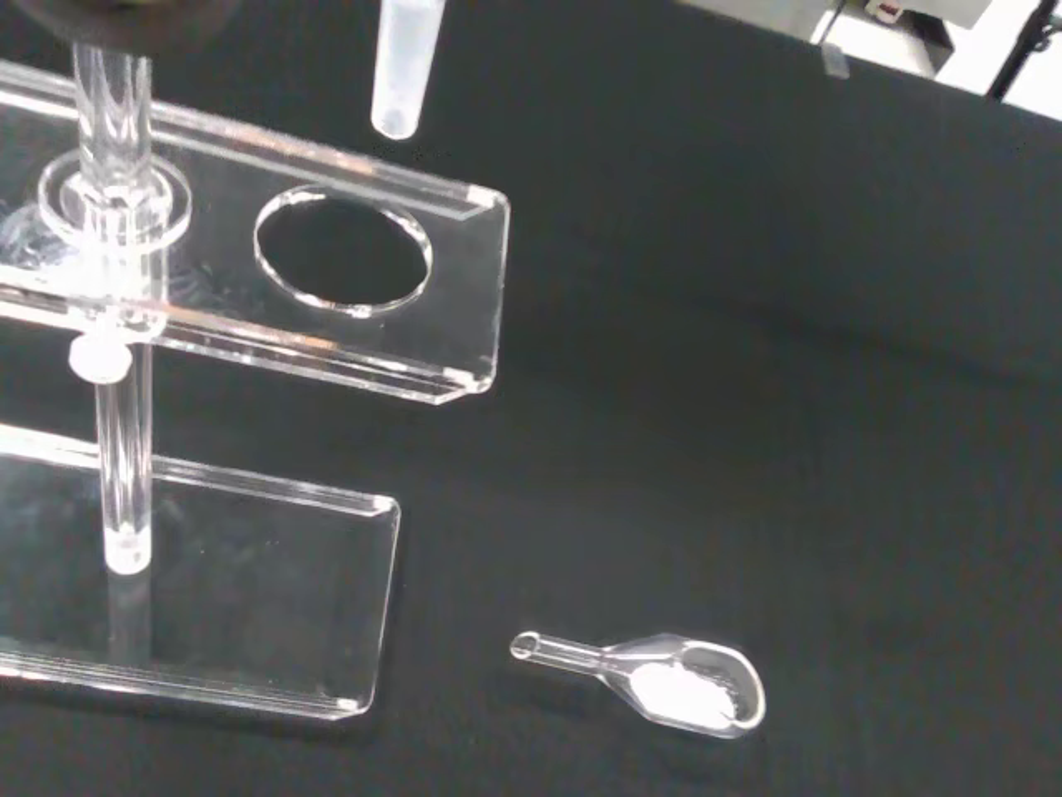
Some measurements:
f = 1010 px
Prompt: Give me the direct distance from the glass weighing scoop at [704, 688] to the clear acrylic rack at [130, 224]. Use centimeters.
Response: Just about 28.8 cm.

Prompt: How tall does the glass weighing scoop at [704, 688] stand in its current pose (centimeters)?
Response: It's 2.6 cm tall.

